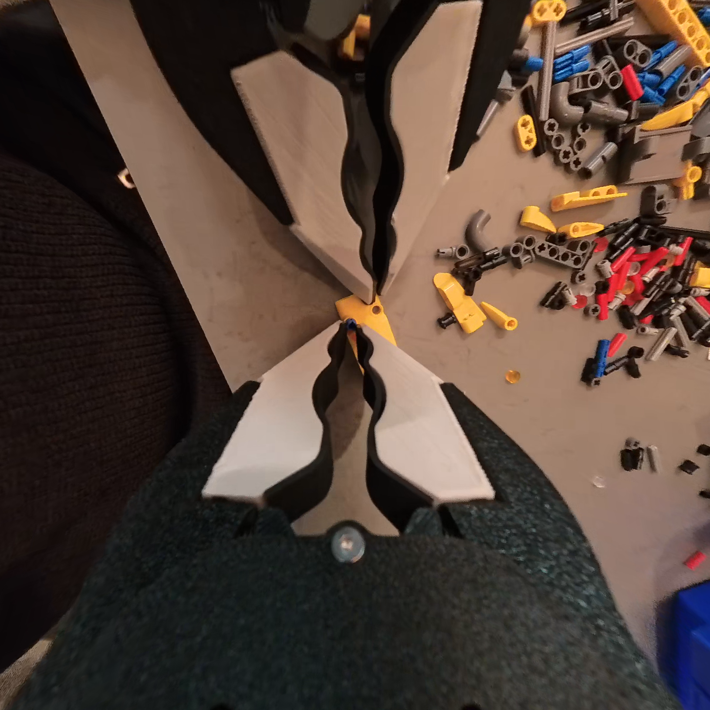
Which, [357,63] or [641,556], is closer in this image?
[357,63]

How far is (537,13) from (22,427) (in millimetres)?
310

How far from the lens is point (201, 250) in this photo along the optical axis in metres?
0.153

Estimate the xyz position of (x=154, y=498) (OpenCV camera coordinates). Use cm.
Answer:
(-4.2, 3.0, 6.3)

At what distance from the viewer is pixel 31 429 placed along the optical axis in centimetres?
14.6

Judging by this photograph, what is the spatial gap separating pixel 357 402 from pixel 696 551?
1.039ft

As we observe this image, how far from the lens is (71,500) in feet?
0.555

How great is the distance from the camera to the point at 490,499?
6.4cm

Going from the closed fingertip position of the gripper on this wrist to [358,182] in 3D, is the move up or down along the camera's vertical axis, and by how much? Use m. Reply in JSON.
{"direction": "up", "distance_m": 0.074}

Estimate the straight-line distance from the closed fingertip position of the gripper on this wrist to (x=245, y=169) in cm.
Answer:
8.4

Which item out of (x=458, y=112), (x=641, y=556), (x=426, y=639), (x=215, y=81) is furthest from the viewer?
(x=641, y=556)

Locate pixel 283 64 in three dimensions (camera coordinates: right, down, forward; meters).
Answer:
(-0.017, -0.069, 0.070)

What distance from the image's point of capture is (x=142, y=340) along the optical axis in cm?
18.6

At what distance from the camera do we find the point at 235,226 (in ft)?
0.497

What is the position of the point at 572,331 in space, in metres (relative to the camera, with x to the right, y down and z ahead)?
(0.136, -0.014, 0.185)

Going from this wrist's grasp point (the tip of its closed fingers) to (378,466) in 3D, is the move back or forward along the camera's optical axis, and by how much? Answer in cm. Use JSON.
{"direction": "back", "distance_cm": 8.1}

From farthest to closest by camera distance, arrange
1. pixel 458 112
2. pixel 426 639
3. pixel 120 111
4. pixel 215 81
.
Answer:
pixel 120 111 → pixel 458 112 → pixel 215 81 → pixel 426 639

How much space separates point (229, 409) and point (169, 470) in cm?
2.2

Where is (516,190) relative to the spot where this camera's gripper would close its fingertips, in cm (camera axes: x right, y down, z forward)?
(8.7, -7.4, 0.8)

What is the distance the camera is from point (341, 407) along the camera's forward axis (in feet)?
0.601

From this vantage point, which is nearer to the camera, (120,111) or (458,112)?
(458,112)

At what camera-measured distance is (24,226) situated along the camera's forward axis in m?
0.152

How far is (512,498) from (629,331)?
7.65 inches

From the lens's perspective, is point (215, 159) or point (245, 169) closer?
point (245, 169)

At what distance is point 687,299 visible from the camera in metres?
0.182

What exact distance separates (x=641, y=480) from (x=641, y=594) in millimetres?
118

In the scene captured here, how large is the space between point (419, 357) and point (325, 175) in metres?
0.115
